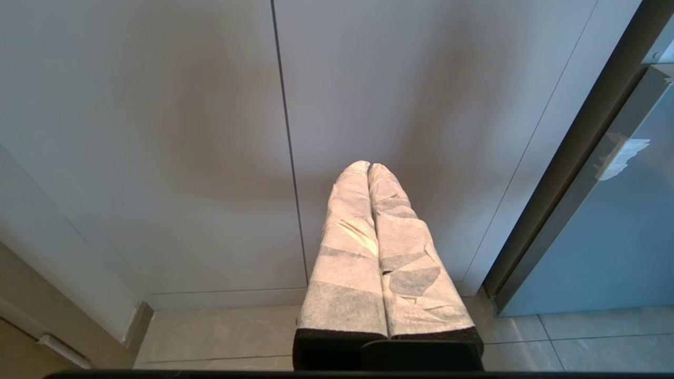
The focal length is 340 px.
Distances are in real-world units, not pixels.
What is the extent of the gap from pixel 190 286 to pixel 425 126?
78.7 cm

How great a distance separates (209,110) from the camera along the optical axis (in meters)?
0.58

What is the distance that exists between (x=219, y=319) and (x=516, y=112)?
3.275ft

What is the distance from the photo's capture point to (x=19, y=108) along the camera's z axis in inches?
21.57

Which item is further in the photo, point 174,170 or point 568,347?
point 568,347

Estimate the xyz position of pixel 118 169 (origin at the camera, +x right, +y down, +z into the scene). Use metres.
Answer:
(-0.416, -0.043, 0.654)

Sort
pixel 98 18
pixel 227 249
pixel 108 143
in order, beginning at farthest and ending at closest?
pixel 227 249, pixel 108 143, pixel 98 18

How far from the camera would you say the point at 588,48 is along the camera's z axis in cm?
54.9

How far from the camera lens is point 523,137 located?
670 millimetres

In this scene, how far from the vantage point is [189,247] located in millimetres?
854

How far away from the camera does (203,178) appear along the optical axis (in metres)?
0.69

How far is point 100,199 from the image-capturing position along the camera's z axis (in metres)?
0.71

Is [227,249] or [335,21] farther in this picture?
[227,249]

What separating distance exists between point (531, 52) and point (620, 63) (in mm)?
173

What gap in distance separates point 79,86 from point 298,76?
340 mm

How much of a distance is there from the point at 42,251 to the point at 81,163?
0.20 m

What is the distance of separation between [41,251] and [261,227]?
1.401 feet

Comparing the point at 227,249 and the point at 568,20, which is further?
the point at 227,249

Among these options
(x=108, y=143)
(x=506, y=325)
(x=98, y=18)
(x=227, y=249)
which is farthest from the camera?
(x=506, y=325)

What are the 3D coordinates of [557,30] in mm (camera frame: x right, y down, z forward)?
(339, -247, 523)

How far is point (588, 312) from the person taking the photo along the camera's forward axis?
1.08 metres

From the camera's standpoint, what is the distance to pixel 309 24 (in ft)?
1.62

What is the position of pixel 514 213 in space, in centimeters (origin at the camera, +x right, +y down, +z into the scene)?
(43.4, 5.3, 83.2)
